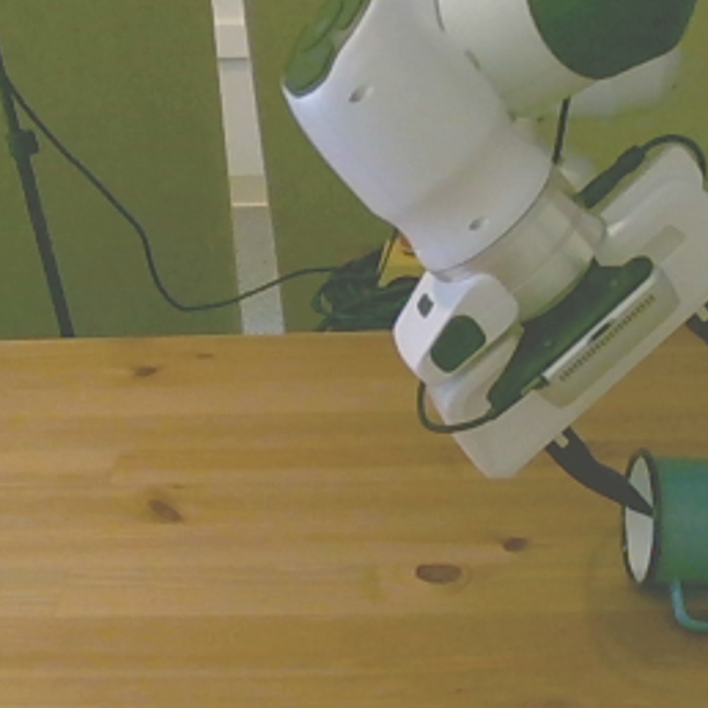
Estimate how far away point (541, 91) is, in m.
0.561
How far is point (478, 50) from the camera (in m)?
0.552
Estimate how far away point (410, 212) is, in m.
0.541
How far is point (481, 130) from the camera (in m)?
0.523
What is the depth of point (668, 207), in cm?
57.7
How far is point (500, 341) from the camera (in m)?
0.580
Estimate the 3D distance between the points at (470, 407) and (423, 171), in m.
0.143
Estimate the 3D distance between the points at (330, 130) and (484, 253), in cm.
9.8
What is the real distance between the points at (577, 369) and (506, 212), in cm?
11.3
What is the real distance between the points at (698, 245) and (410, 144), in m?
0.180
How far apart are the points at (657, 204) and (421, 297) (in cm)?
13.8
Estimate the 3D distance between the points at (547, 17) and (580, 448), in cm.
24.5
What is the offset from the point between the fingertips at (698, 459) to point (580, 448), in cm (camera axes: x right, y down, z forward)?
-7.9, -0.8, -3.1
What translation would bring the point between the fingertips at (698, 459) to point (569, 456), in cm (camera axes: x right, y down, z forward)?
-8.5, -0.3, -3.0
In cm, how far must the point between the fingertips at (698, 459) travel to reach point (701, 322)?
9.6
